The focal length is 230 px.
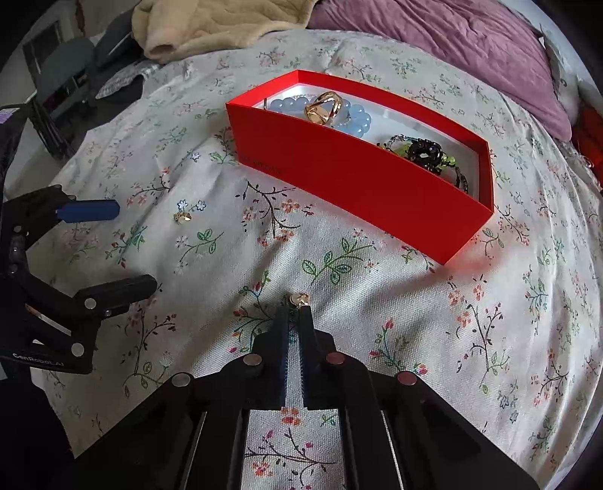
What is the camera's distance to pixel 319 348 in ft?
0.293

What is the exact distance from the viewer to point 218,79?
0.293 meters

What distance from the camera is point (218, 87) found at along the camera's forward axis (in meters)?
0.273

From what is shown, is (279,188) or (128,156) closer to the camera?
(279,188)

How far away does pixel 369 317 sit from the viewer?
0.129 meters

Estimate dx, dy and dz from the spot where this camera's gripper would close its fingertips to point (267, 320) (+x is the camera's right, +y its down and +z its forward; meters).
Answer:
(-0.017, 0.002, 0.001)

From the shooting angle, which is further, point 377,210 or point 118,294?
point 377,210

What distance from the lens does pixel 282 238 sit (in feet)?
0.500

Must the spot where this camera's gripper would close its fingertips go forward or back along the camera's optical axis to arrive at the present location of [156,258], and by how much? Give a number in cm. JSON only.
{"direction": "forward", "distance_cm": 2.0}

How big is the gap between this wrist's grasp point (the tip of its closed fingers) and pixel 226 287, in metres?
0.048

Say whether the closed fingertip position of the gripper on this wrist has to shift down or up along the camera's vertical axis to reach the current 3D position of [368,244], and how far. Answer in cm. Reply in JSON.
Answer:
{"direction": "up", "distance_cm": 4.4}

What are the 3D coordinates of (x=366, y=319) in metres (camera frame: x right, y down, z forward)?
(0.042, 0.038, 0.129)

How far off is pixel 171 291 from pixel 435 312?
17.1cm

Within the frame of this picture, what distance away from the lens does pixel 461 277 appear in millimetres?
129

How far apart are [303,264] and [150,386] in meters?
0.126

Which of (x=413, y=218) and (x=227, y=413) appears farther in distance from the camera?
(x=413, y=218)

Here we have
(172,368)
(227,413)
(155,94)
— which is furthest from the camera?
(155,94)

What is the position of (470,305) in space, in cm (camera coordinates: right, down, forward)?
(11.6, 3.3, 12.0)

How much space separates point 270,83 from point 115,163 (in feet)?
0.713

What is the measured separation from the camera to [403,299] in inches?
5.11

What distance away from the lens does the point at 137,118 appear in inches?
11.34

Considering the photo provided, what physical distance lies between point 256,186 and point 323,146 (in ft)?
0.211

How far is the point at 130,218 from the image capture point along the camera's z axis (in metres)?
0.165

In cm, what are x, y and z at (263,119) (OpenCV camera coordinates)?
(-2.2, -9.2, 13.8)

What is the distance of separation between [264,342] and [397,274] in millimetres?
94

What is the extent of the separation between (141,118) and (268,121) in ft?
1.048

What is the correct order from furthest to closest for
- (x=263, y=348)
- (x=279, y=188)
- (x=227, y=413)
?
(x=279, y=188), (x=263, y=348), (x=227, y=413)
